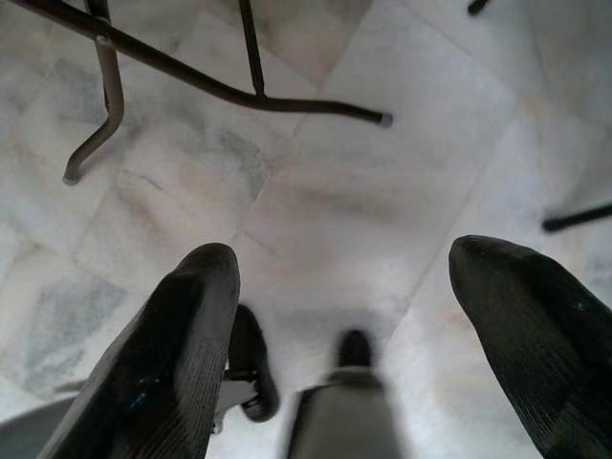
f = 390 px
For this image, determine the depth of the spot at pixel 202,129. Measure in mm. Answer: Roughly 734 mm
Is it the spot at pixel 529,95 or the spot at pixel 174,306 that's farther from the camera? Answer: The spot at pixel 529,95
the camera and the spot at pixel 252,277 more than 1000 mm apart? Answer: No
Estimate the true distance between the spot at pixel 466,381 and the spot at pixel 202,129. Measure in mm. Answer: Roughly 638 mm
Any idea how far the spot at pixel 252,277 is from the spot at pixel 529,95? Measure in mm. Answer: Roughly 579 mm
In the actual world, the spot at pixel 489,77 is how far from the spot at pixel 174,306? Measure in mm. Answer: Roughly 757 mm
